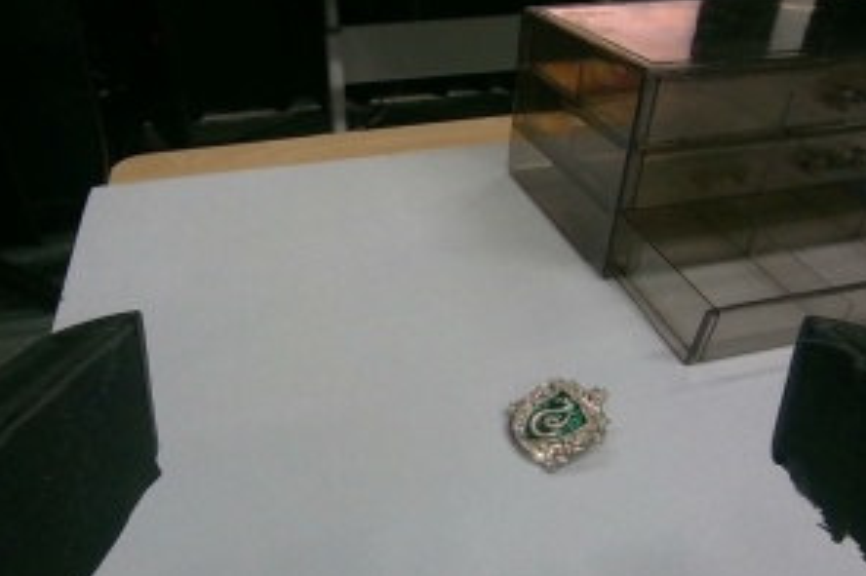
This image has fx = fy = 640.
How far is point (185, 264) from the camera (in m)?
0.35
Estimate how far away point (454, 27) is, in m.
1.82
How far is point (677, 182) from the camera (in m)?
0.30
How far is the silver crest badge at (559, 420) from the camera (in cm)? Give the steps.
Real span ≈ 3.8 cm
Endpoints: (521, 446), (604, 390)
Span in pixels = sqrt((604 - 521)^2 + (446 - 390)^2) = 100 px
Distance from the camera = focal length * real span / span in pixels = 640 * 3.8 / 100 = 24.3 cm
